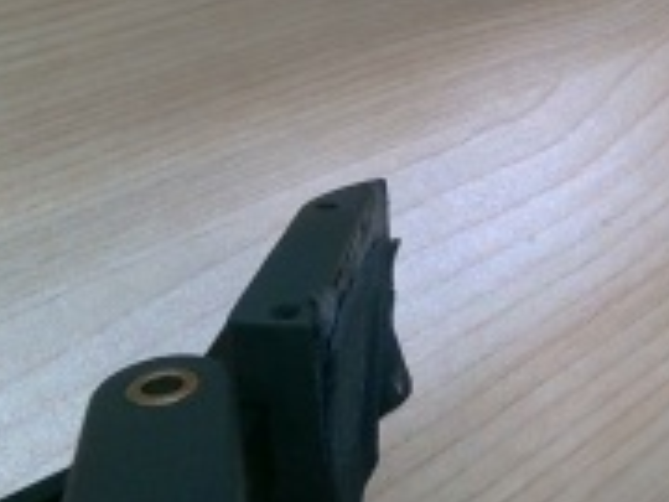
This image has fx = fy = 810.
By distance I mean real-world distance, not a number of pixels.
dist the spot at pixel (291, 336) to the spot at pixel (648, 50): 16 centimeters.
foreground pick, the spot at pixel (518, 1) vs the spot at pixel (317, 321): The spot at pixel (317, 321).
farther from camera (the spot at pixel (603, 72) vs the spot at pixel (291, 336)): The spot at pixel (603, 72).
